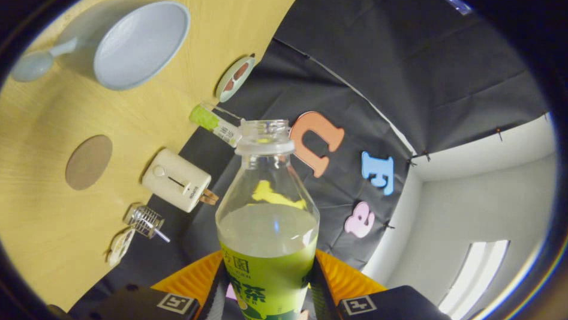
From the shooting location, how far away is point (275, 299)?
92 millimetres

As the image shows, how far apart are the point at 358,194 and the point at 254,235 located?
1.091m

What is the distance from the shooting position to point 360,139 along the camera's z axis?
107.1 cm

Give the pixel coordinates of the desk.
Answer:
(45, 235)

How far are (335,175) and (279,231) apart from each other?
37.38 inches

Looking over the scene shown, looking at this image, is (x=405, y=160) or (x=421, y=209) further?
(x=421, y=209)

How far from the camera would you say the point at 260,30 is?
51.7 centimetres

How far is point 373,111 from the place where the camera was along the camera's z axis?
1088mm

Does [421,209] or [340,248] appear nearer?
[340,248]

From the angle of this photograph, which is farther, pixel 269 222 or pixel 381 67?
pixel 381 67

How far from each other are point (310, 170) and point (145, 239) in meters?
0.838

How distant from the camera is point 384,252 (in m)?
1.394

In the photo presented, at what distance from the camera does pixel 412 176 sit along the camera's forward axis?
1.647 meters

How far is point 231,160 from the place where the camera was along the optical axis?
0.769 meters

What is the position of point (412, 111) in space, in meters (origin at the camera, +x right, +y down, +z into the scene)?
(0.792, -0.351, 0.952)

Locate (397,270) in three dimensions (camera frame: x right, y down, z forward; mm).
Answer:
(1250, 1304, 1440)

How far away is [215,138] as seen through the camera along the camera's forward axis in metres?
0.742

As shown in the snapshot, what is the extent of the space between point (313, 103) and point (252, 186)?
0.915 metres
